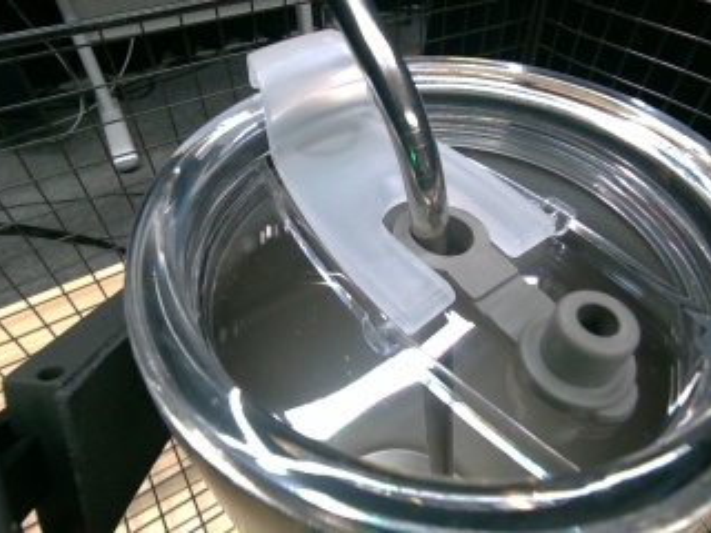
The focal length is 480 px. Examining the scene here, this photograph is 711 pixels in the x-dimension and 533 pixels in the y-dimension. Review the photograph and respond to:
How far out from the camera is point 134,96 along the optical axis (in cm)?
180.7

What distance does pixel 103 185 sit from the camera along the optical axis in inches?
56.07

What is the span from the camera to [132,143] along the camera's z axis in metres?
1.510

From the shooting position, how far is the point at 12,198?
1.372 meters

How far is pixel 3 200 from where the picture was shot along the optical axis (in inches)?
53.75

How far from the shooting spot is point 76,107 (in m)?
1.703

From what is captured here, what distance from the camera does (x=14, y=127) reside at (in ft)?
4.945
